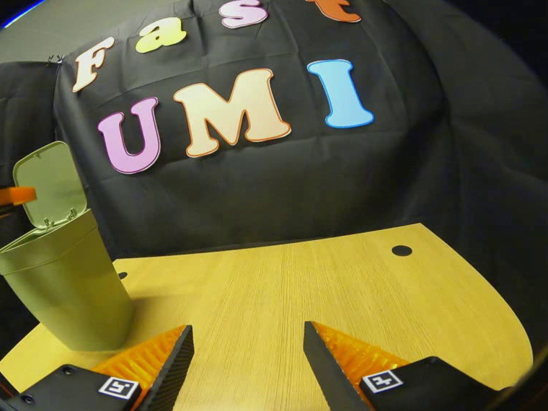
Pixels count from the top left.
> Verify: the point at (108,317) has smaller depth from the camera than the point at (425,252). Write 1 for yes and 0 for no.
1
> Taking depth into account, what's the distance between the point at (315,355) and the point at (261,337)?
About 9.8 inches
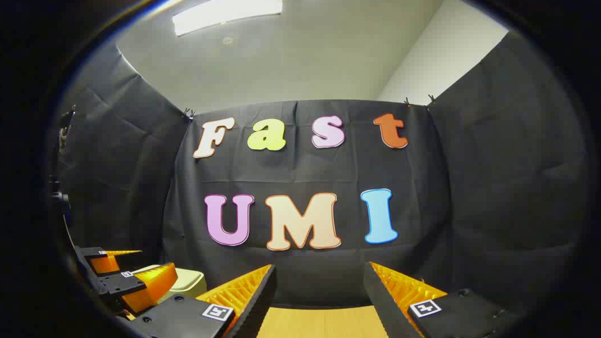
> Verify: the point at (229,82) has smaller depth from the camera than the point at (423,95). Write 1 for yes and 0 for no.
0
> Taking depth into account, what's the distance between the point at (178,92) and the point at (320,91)?
About 88.6 inches
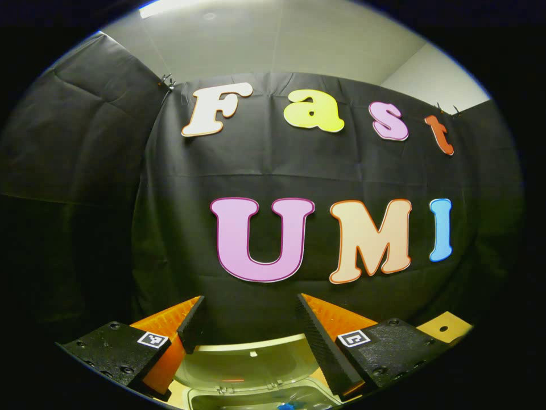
> Taking depth into account, what's the distance between the point at (351,195) and the point at (160,148)?
About 27.3 inches
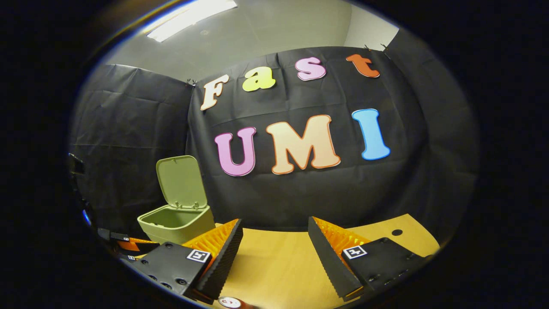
> Taking depth into account, what's the distance between the point at (372,225) and the point at (352,202)?
About 6.6 inches
